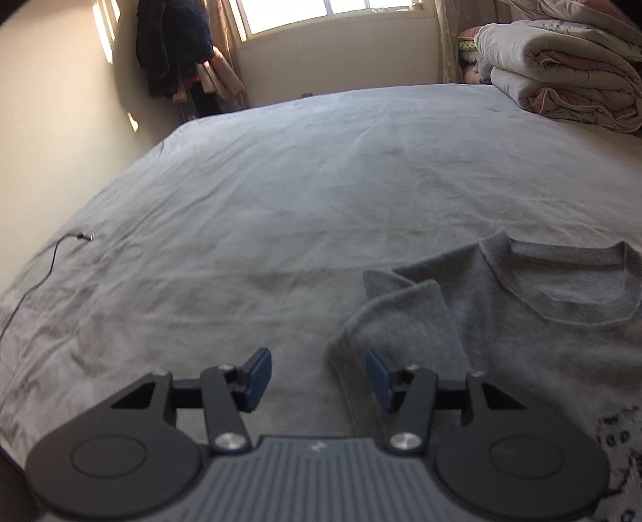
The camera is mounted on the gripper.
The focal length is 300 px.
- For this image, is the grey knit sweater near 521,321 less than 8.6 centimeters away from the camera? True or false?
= False
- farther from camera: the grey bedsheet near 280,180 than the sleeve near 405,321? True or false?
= True
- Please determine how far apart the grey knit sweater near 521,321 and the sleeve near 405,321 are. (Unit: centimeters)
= 9.5
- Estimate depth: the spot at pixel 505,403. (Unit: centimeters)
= 7.2
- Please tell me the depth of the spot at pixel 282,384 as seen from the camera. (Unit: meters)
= 0.200
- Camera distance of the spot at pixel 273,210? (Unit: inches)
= 15.3
